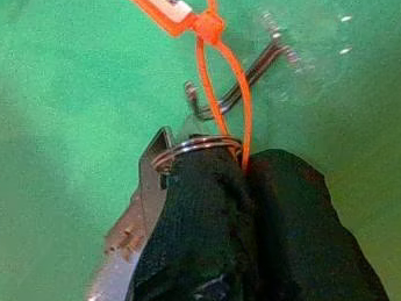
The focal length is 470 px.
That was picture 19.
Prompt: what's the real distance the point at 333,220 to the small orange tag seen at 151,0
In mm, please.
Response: ~61 mm

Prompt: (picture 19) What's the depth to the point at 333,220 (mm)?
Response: ~81 mm

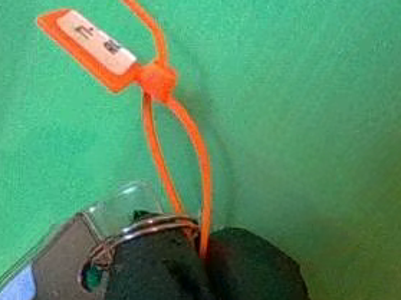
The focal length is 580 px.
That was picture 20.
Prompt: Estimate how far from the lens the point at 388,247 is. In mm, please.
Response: ~88 mm

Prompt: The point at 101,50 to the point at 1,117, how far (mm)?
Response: ~46 mm

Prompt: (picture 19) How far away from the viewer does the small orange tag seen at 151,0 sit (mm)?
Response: ~103 mm

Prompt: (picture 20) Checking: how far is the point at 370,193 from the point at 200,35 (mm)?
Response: ~39 mm

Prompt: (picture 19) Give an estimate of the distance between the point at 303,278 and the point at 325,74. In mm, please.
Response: ~48 mm

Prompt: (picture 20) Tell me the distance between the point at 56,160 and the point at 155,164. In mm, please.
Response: ~30 mm

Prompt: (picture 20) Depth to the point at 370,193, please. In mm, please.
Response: ~89 mm

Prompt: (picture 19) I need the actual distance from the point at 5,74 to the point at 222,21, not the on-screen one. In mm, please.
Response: ~125 mm

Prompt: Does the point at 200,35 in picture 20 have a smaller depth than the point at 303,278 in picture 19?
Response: no

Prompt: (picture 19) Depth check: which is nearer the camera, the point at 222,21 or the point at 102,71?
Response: the point at 222,21

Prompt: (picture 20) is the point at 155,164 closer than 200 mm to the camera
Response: yes

